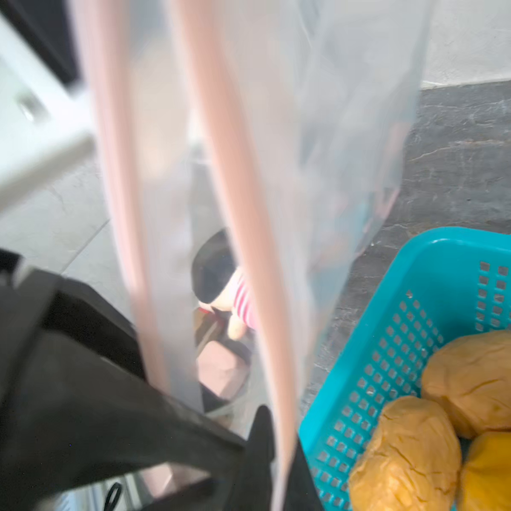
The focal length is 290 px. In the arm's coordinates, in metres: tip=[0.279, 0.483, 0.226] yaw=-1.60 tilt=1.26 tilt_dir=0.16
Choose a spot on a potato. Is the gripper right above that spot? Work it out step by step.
Potato: pixel (405, 471)
Going straight down, the gripper lands at: (385, 478)
Gap right in the picture ≈ 0.013 m
Gap up in the picture ≈ 0.002 m
Picture right, in the arm's axes = (cos(yaw), sin(yaw)) = (cos(-1.60), sin(-1.60)) = (-0.029, -1.000)
Picture up, in the arm's axes = (-sin(yaw), cos(yaw)) = (1.000, -0.029)
Move = gap right · picture right + gap up · picture up = 0.013 · (-0.029, -1.000) + 0.002 · (1.000, -0.029) = (0.002, -0.013) m
Goal = tip + move = (0.279, 0.483) + (0.002, -0.013) = (0.281, 0.470) m
Distance to move = √(0.002² + (-0.013)²) = 0.013 m
Lined up (within 0.02 m)? 0.013 < 0.02, so yes
